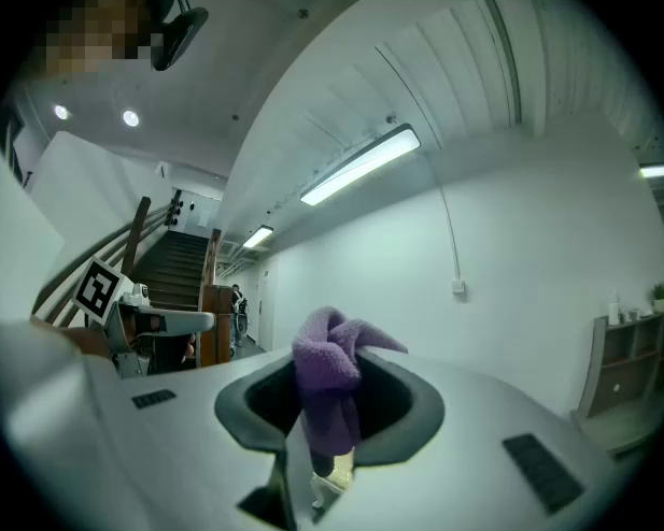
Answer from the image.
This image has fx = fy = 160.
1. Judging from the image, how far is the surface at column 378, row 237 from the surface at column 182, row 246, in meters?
About 4.915 m
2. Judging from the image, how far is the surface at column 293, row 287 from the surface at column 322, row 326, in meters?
About 2.627 m
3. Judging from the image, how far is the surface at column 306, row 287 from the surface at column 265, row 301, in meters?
About 1.679 m
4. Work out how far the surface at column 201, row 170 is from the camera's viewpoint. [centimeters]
About 379.4 cm
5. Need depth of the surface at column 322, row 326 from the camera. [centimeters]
About 9.6 cm
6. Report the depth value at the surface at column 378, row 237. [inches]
About 61.4 in
